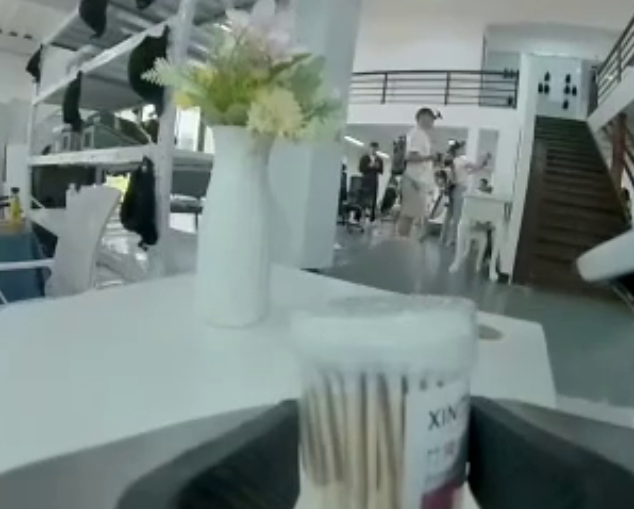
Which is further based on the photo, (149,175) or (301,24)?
(301,24)

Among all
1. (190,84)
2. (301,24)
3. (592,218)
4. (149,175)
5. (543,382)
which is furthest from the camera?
(592,218)

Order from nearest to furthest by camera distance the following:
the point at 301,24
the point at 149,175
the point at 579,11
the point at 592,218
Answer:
1. the point at 149,175
2. the point at 301,24
3. the point at 592,218
4. the point at 579,11

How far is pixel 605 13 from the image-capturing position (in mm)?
3755

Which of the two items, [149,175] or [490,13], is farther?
[490,13]

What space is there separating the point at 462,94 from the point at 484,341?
6.708 metres

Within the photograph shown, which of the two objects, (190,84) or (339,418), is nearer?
(339,418)

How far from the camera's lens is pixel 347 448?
0.263 feet

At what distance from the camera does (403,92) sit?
6.059m

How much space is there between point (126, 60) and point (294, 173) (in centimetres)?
90.0

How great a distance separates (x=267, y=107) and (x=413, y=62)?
22.726ft

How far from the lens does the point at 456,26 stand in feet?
17.255

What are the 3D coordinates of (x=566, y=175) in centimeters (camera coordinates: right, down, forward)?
(346.4, -111.5, 358.1)

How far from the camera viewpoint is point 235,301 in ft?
1.259

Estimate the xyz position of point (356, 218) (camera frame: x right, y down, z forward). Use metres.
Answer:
(0.718, -0.672, 5.891)

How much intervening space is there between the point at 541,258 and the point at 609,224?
3.575 feet

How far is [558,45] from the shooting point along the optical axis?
4.600 m

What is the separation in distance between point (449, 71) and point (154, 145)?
252.75 inches

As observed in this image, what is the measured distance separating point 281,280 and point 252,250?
238 millimetres

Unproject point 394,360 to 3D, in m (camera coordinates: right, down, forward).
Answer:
(0.018, 0.026, 0.073)

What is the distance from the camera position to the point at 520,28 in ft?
15.876

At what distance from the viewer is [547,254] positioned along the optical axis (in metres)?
3.043

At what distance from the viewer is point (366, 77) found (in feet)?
20.567
